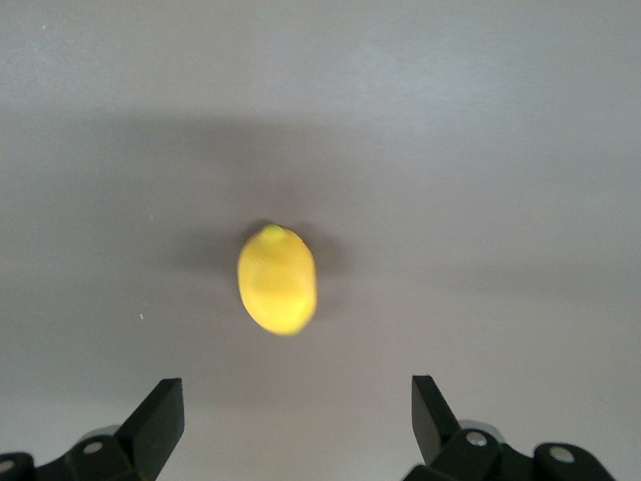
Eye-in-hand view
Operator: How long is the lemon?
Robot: About 8.6 centimetres.
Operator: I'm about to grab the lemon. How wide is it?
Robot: About 5.9 centimetres.
